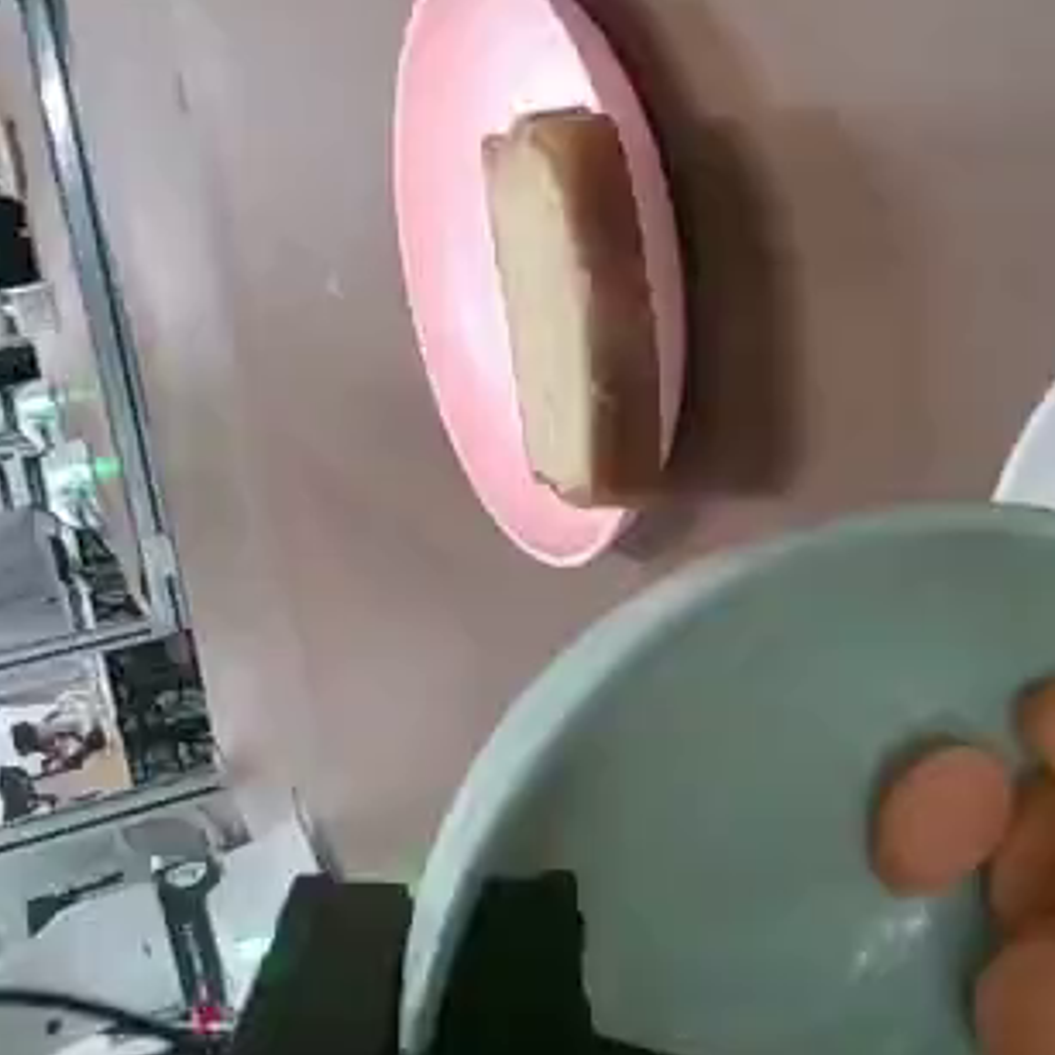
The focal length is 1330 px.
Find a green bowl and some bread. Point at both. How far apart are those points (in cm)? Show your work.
Green bowl: pixel (689, 761), depth ≈ 16.9 cm
Bread: pixel (558, 176), depth ≈ 32.6 cm
Gap across the image ≈ 11.6 cm
Depth gap = 32.6 − 16.9 = 15.7 cm
Straight-line distance = √(gap across the image² + depth gap²) = √(11.6² + 15.7²) = 19.5 cm
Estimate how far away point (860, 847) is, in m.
0.183
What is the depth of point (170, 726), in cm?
636.8
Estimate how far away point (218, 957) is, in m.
1.179
